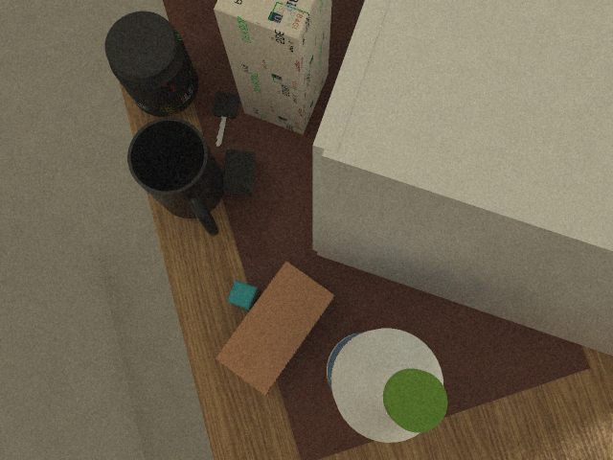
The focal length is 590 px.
Looking at this photo, is the mug located at x=175, y=166 or the bottle located at x=379, y=382 farther from where the picture was taken?
A. the mug
B. the bottle
=> A.
Estimate how far from the lens the key located at x=224, y=111 is.
A. 124.0cm
B. 241.2cm
C. 63.7cm
D. 469.5cm
=> C.
Is the distance from the camera to the point at x=362, y=401 smaller than the distance from the camera to the point at x=283, y=455?
A. Yes
B. No
=> A.
Estimate the distance from the camera to the box located at x=275, y=328.
A. 118.4cm
B. 56.8cm
=> B.
the point at x=413, y=325 vs the point at x=50, y=117, which is further away
A. the point at x=50, y=117
B. the point at x=413, y=325
=> A.
The point at x=259, y=79: less than 100cm from camera?
A. No
B. Yes
=> B.
I'd like the distance from the camera to the point at x=367, y=207.
A. 17.7cm
B. 35.0cm
=> B.
What's the depth of the point at x=235, y=166 in this frame?
A. 60.2cm
B. 116.8cm
C. 226.6cm
=> A.
